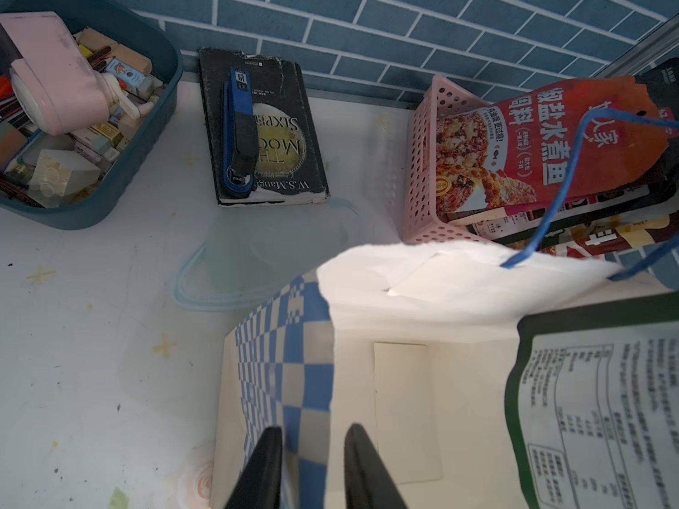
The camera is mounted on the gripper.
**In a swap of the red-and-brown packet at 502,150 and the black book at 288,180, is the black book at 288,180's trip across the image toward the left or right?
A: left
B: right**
B

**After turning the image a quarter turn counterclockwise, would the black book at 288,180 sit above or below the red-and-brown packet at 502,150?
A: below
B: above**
A

